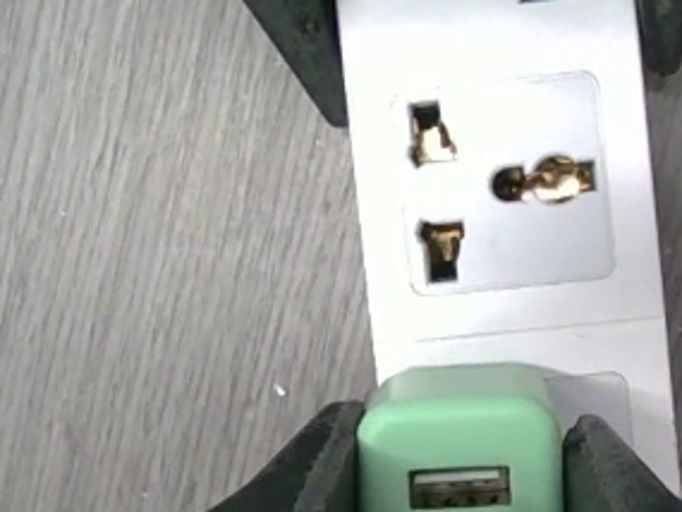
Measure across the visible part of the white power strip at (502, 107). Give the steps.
True size ~ 4.8 cm
Opposite edges: (349, 122), (643, 94)
Size in pixels = sqrt((643 - 349)**2 + (122 - 94)**2) = 295 px
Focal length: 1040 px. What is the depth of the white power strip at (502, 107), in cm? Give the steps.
Depth = focal length * true size / size in pixels = 1040 * 4.8 / 295 = 16.9 cm
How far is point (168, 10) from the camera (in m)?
0.199
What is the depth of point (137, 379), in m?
0.204
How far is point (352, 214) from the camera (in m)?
0.201
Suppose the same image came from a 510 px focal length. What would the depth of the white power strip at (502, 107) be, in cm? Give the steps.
Depth = focal length * true size / size in pixels = 510 * 4.8 / 295 = 8.3 cm
